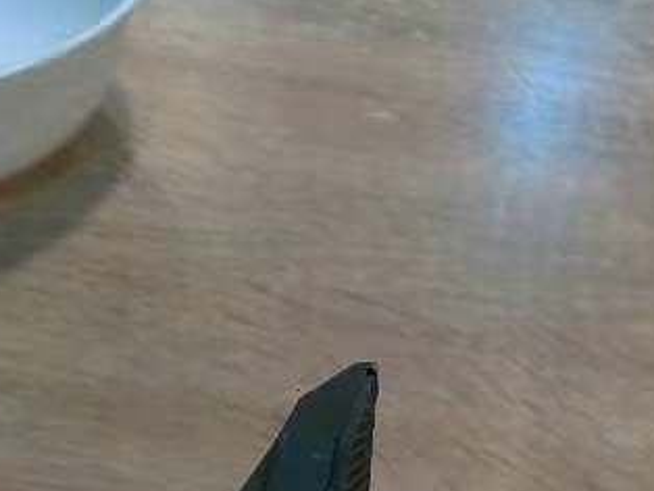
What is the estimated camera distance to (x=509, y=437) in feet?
0.58

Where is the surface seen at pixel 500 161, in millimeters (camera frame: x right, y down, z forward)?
(55, -26, 261)

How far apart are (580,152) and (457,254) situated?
0.229 feet

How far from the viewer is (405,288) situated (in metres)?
0.21

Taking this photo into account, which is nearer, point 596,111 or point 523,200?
point 523,200

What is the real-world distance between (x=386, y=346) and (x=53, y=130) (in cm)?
10.2

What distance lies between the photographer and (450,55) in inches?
12.34

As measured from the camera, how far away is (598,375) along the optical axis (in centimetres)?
19.2

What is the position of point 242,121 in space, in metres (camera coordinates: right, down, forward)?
(-0.026, -0.039, 0.273)

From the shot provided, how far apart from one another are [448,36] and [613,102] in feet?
0.23

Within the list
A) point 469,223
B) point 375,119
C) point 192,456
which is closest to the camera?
point 192,456

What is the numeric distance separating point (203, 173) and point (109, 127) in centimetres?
3.7

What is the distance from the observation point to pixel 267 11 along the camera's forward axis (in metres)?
0.33

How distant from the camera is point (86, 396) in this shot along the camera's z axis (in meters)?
0.19

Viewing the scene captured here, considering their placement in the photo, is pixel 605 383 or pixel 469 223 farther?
pixel 469 223

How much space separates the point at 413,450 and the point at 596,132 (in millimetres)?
149

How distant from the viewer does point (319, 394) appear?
9.6cm

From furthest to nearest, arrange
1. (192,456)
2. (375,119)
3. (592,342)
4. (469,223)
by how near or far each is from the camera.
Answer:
(375,119), (469,223), (592,342), (192,456)

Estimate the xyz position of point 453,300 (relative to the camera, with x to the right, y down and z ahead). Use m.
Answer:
(0.032, 0.014, 0.212)

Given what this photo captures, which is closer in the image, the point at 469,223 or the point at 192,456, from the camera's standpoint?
the point at 192,456

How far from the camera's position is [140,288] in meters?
0.21

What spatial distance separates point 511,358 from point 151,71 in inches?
6.49

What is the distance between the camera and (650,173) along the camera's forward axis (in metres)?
0.26
